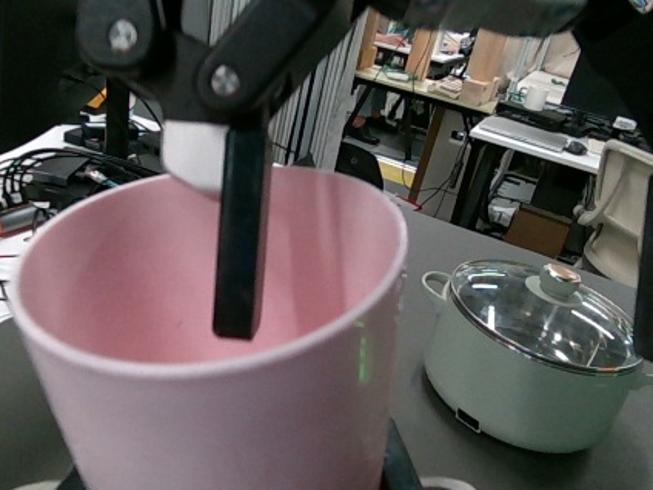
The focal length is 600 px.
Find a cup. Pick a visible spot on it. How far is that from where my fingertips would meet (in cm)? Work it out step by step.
Where the fingertips would meet: at (252, 470), depth: about 16.4 cm
Cup: at (228, 455), depth: about 8.7 cm
Ahead = object depth - fingertip depth = 8.7 - 16.4 = -7.7 cm
Right of the fingertips: about 0.1 cm
Down from the fingertips: about -3.2 cm
Distance = sqrt(ahead^2 + right^2 + down^2) = sqrt((-7.7)^2 + 0.1^2 + (-3.2)^2) = 8.3 cm
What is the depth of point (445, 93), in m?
2.565
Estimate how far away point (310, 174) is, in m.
0.133
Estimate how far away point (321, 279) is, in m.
0.138
